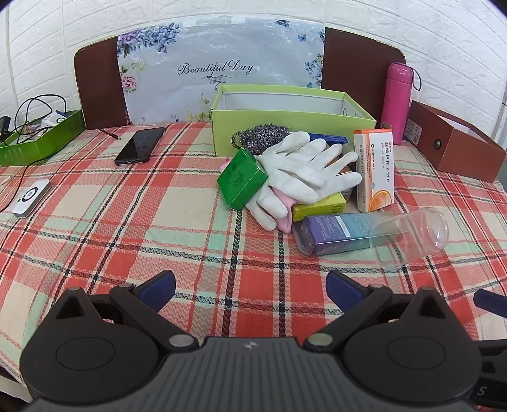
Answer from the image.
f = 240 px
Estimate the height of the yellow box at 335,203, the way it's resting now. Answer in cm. It stands 3.8 centimetres high.
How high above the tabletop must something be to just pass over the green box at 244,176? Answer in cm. Its top is 5.4 centimetres up.
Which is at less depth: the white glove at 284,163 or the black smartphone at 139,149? The white glove is closer.
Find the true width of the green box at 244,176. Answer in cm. That'd be about 6.4 centimetres.
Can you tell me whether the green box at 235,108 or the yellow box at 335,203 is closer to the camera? The yellow box is closer to the camera.
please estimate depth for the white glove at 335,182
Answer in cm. I'd estimate 26.8 centimetres.
